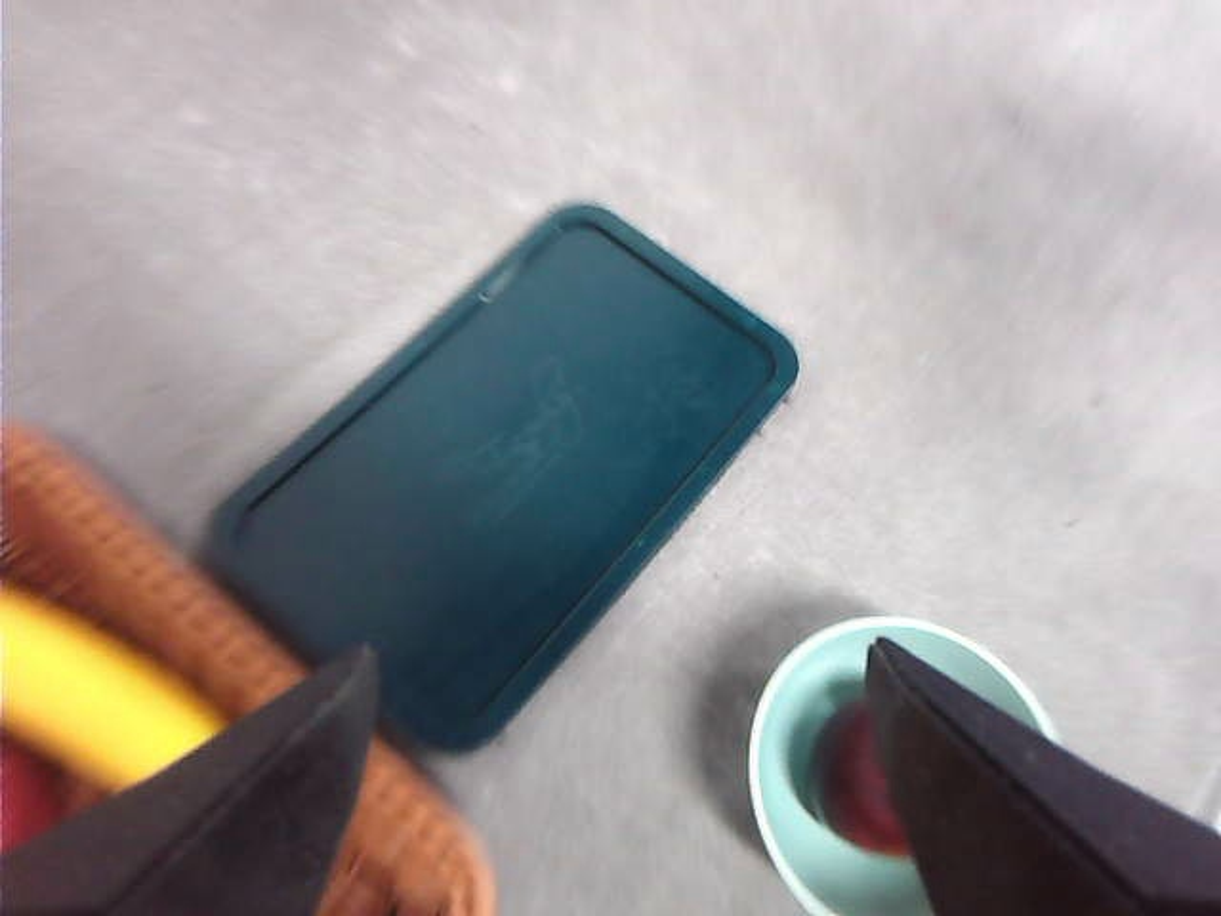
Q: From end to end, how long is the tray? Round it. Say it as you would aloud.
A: twenty-seven centimetres
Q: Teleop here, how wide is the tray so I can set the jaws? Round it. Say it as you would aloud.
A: seventeen centimetres
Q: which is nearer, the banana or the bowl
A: the banana
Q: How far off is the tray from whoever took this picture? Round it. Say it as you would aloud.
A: forty-two centimetres
